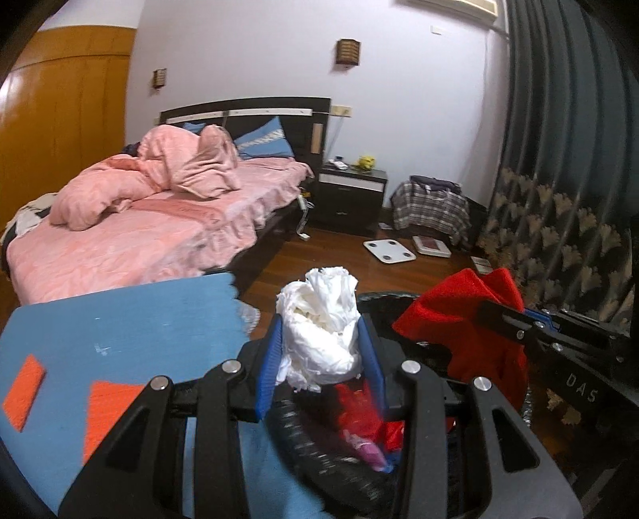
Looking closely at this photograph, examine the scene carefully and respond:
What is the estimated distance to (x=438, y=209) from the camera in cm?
169.6

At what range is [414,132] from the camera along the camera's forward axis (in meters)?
1.700

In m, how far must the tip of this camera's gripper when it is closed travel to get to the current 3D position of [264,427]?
0.167

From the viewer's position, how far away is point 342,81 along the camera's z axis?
1621 mm

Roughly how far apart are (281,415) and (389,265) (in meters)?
1.392

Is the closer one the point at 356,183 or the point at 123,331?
the point at 123,331

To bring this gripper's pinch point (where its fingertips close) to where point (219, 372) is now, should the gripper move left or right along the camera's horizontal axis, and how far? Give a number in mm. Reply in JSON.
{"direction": "left", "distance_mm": 34}

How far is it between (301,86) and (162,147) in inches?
53.20

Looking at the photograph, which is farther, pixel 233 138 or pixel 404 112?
pixel 233 138

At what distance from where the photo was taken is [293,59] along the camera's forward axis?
157.6 centimetres

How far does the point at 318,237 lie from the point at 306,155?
0.735 m

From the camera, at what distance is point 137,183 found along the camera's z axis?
2.826 ft

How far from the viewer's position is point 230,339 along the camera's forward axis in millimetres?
305

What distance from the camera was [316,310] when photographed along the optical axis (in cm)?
11.5

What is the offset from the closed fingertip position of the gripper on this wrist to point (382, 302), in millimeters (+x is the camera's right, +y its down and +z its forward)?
(98, 30, 254)

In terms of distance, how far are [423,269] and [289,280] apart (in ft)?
2.817

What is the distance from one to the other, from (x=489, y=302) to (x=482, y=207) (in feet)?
6.665

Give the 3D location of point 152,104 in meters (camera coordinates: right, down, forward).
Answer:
(-2.040, -1.906, 1.962)

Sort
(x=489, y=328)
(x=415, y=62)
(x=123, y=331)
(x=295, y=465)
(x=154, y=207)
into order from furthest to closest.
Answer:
(x=415, y=62)
(x=154, y=207)
(x=123, y=331)
(x=295, y=465)
(x=489, y=328)

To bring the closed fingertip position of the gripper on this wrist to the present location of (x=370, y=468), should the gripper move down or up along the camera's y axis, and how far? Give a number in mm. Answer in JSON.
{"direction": "down", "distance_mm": 142}

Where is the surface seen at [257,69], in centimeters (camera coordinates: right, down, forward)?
(-58.2, -175.1, 166.7)

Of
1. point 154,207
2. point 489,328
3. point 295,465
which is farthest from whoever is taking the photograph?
point 154,207

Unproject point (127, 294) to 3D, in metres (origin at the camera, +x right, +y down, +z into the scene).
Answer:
(-0.341, 0.056, 0.329)

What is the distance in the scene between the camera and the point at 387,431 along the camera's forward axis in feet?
0.914

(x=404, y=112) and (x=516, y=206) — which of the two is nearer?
(x=516, y=206)

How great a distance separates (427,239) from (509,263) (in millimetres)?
698

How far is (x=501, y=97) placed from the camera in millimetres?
1315
